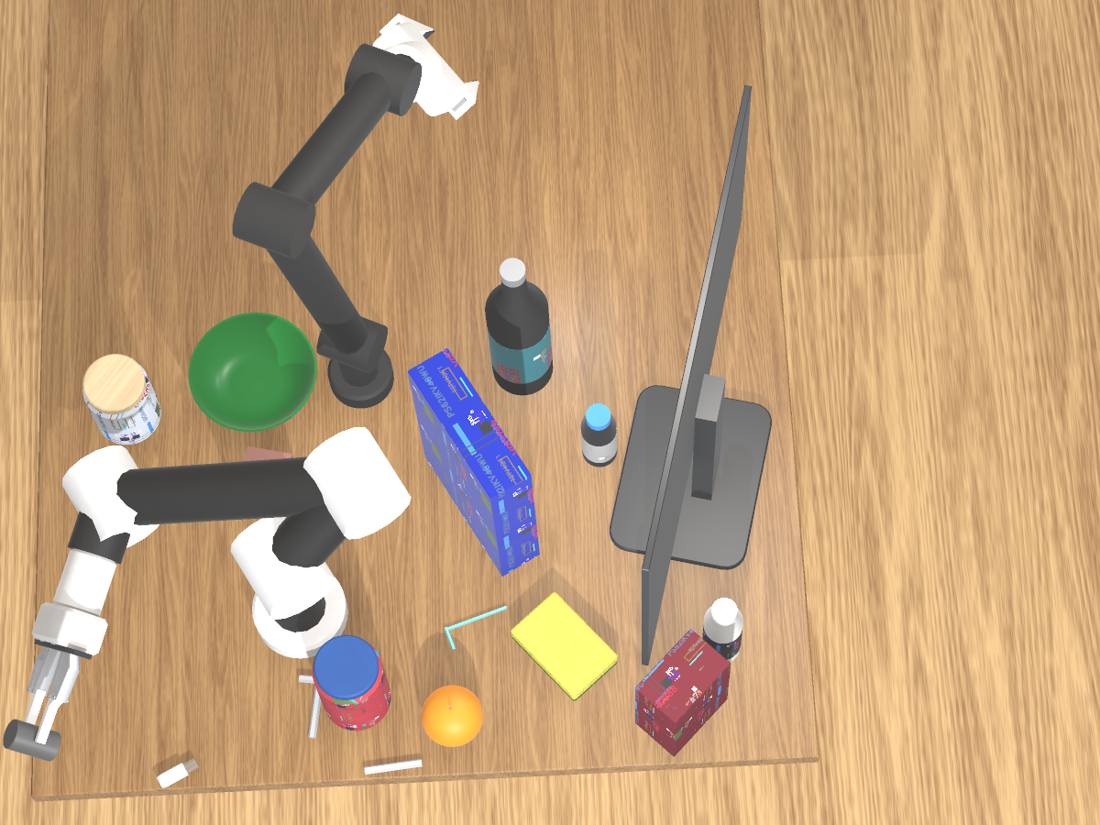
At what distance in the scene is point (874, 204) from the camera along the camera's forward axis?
461.4 centimetres

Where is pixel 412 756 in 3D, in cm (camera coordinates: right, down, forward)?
(-16.5, 41.1, 338.5)

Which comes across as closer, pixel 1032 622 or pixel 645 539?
pixel 645 539

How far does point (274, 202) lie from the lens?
2921 millimetres

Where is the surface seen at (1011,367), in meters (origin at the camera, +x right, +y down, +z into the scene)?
(0.733, -0.072, 4.505)

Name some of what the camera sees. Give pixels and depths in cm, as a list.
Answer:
- bottle [723,628]: 330.4 cm
- jar [351,682]: 327.0 cm

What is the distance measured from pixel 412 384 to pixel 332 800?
1194mm

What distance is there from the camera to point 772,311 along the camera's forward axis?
11.741 ft

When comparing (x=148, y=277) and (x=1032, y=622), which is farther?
(x=1032, y=622)

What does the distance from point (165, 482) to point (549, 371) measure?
53.1 cm

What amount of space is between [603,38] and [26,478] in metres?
1.321

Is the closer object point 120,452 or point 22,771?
point 120,452

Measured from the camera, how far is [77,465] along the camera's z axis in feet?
10.884

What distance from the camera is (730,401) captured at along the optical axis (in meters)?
3.526

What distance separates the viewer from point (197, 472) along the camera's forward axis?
10.690 feet

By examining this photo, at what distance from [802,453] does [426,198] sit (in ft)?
3.419

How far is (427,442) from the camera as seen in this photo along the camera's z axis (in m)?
3.425

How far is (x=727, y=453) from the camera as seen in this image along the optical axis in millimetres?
3501
